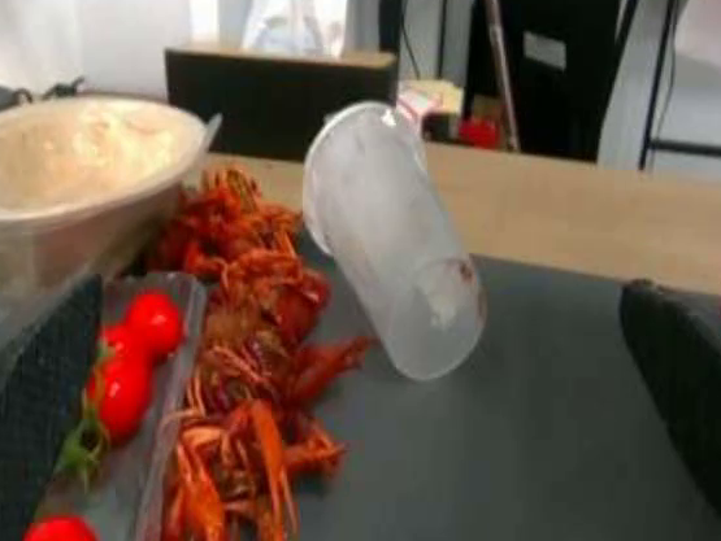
<question>For this image, determine the depth of the point at (248, 366). Give it in inches.</question>
<answer>Approximately 12.2 inches.</answer>
<question>Depth to the point at (481, 27), please. Give it in inches.</question>
<answer>Roughly 105.5 inches.</answer>
<question>Is the point at (311, 308) less than 7 inches out from the lens? Answer yes or no.</question>
<answer>no</answer>
<question>The point at (524, 519) or the point at (273, 216), farther from camera?</question>
<answer>It's the point at (273, 216).</answer>
<question>From this vantage point, how far off is the point at (408, 330)? Give it in inches.</question>
<answer>13.3 inches or so.</answer>
